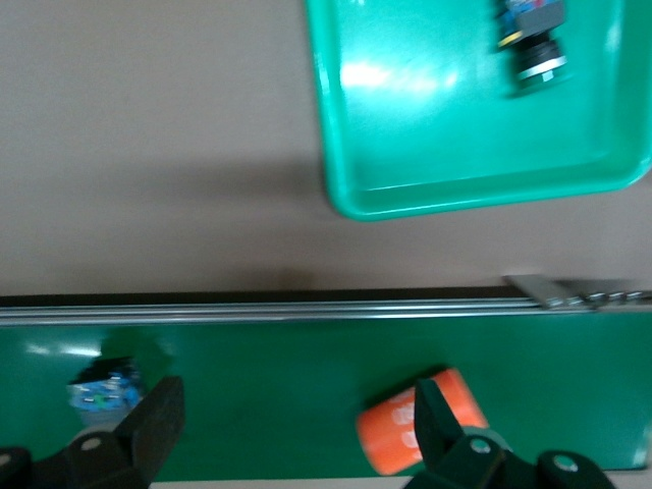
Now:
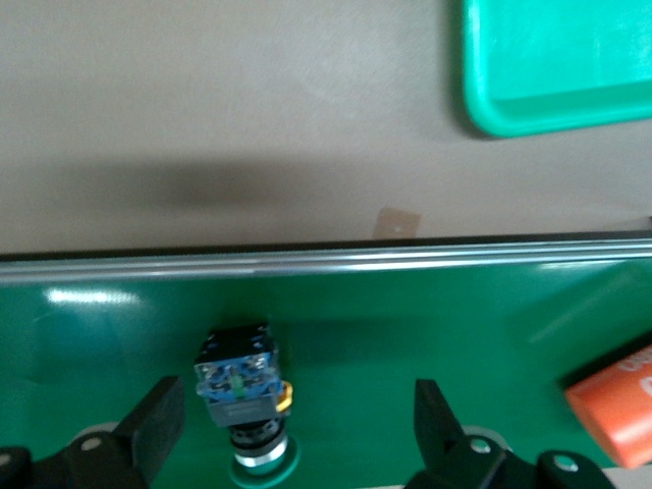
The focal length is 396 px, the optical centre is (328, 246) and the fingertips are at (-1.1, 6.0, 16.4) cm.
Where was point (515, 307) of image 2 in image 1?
[346, 348]
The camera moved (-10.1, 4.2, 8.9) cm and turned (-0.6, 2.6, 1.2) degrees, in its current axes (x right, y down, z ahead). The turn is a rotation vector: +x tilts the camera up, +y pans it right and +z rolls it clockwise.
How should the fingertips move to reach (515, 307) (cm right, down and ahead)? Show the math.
In image 1: (346, 348)
Lens distortion: small
Corrected for the turn = (346, 348) rotated by (0.6, -2.6, -1.2) degrees = (330, 343)
Disparity in x = 330 - 515 = -185 px
Pixels from centre = 330 - 328 = 2 px
Depth = (focal length * move right - pixels from centre * move ahead) / disparity = (396 * (-10.1) - 2 * 8.9) / (-185) = (-3999.6 - 17.8) / (-185) = -4017.4 / (-185) = 21.7 cm
Right of the camera ~ 10.4 cm
Down from the camera ~ 3.4 cm
From the fingertips = (right, down, depth) - fingertips = (10.4, 3.4, 21.7) - (-1.1, 6.0, 16.4) = (11.5, -2.6, 5.3) cm
Would closing now pinch that exact spot? no
